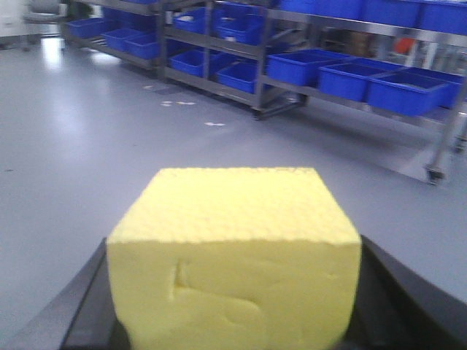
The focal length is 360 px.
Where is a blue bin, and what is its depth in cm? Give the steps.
Location: (411, 95)
Opposite edges: (370, 85), (440, 101)
Size in pixels = √((440 - 370)² + (101 - 85)²) = 72 px
True size ≈ 40.5 cm
Distance = focal length · true size / size in pixels = 360 · 40.5 / 72 = 202.5 cm
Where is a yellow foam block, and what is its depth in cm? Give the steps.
Location: (230, 259)
Opposite edges: (108, 259), (359, 259)
Size in pixels = 359 - 108 = 251 px
True size ≈ 5.6 cm
Distance = focal length · true size / size in pixels = 360 · 5.6 / 251 = 8.0 cm
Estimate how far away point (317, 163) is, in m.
2.30
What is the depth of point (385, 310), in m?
0.09
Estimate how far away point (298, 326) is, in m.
0.09
